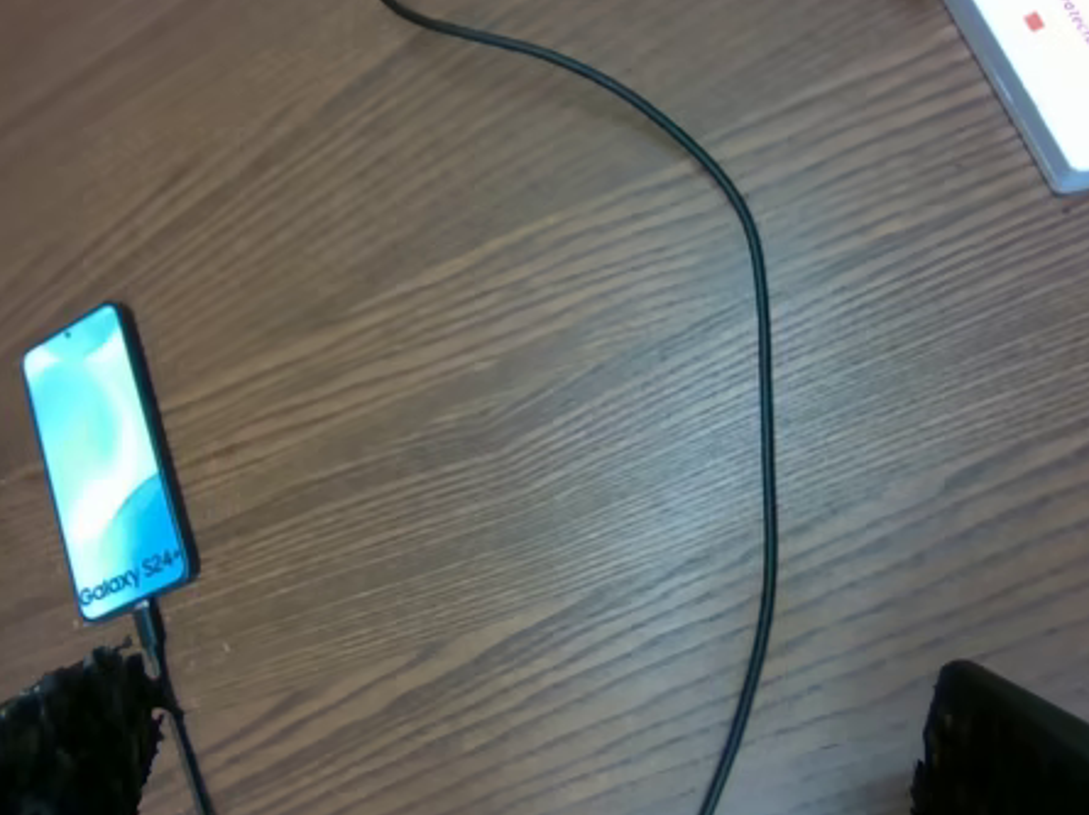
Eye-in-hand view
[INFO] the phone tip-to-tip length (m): 0.15
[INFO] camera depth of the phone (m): 0.42
